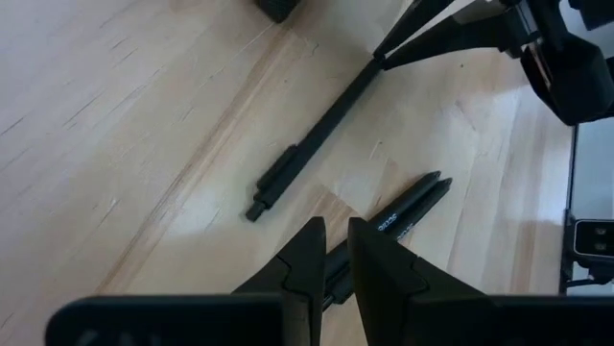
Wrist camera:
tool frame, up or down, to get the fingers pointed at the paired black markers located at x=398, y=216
Down.

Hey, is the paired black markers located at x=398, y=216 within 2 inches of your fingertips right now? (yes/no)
No.

